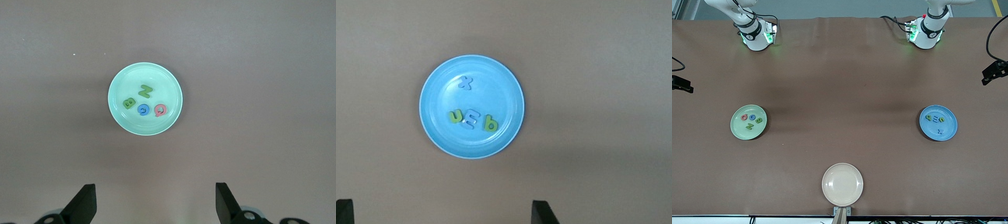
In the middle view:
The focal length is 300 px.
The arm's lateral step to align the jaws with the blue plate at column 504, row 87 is 93 mm right.
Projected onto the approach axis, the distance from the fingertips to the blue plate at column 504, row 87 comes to 427 mm.
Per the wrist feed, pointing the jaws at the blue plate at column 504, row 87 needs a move up.
